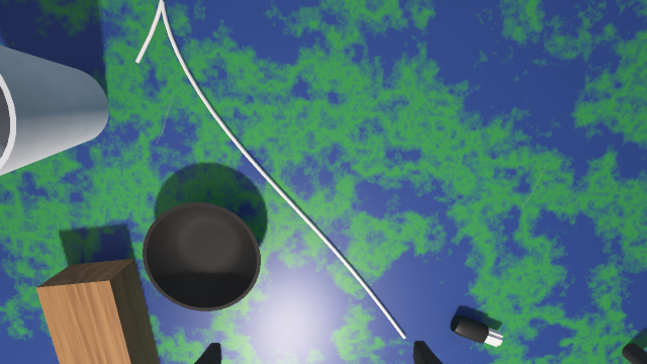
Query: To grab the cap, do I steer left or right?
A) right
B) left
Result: A
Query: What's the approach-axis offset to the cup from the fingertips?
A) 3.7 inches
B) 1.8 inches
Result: A
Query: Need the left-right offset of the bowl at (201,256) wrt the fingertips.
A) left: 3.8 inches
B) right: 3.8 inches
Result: A
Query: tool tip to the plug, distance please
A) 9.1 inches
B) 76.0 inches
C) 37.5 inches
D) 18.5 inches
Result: A
